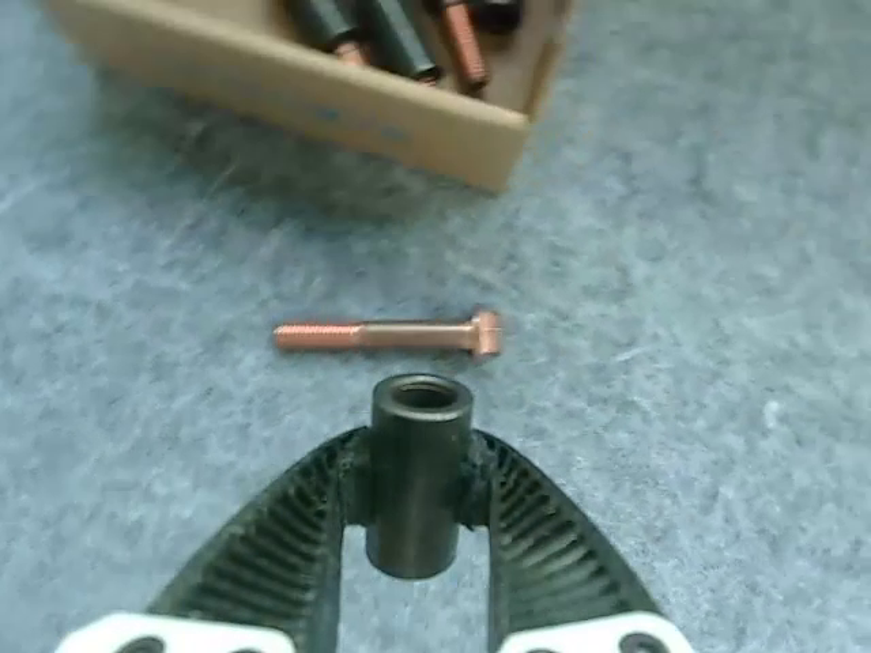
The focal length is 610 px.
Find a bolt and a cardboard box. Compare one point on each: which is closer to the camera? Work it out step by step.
Bolt: pixel (479, 336), depth ≈ 19.5 cm
Cardboard box: pixel (232, 53), depth ≈ 17.1 cm
Compare the depths: 17.1 < 19.5
Closer: cardboard box
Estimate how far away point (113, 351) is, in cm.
20.5
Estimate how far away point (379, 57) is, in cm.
20.8
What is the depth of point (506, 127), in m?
0.17
